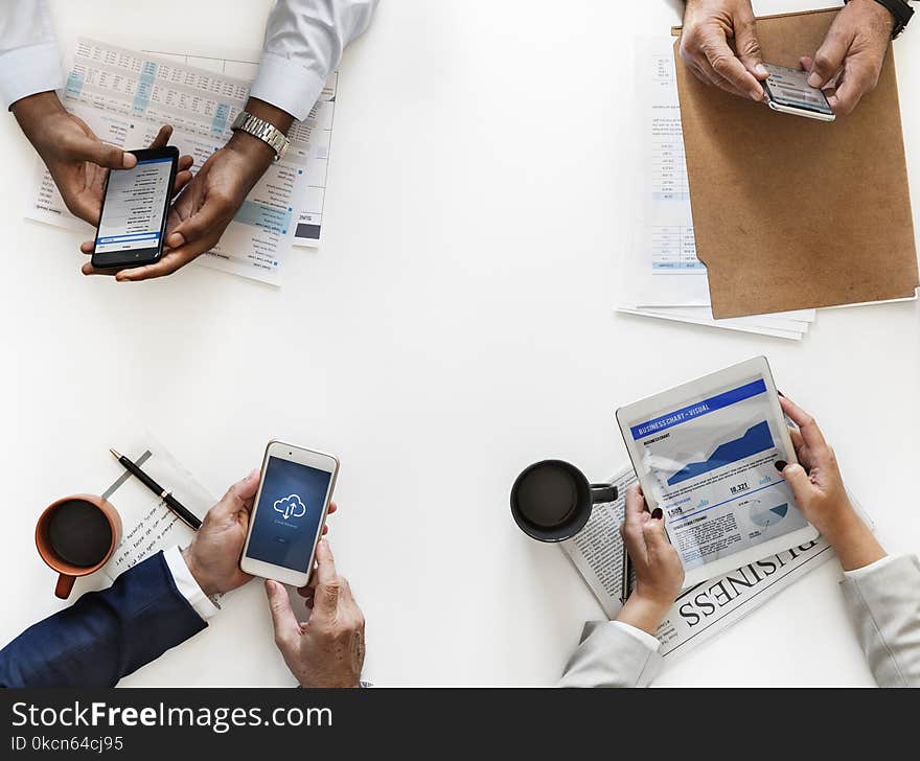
(1) How far away does the digital tablet sit from the point where this was shot (m)? Digits only.
Solution: 1.43
(2) How much is the distance from the black coffee mug seen at column 555, row 500 to the digital tablet seen at column 717, row 469 (m)? Digits only.
Solution: 0.18
(3) How much distance separates the camera from the black coffee mug (m)? Digits only.
Solution: 1.42
(4) Work out how far the newspaper is from the camera's viewpoint. (Unit: m) Digits only.
Solution: 1.45
(5) If you stretched a string from the newspaper seen at column 691, row 601 straight to the black smartphone seen at column 136, row 210, how long would it be (m)? Digits only.
Solution: 0.74
(6) I need the actual distance from the point at column 411, row 398 to the point at column 308, row 182, not the on-screen one. (Unit: m) Digits only.
Solution: 0.27
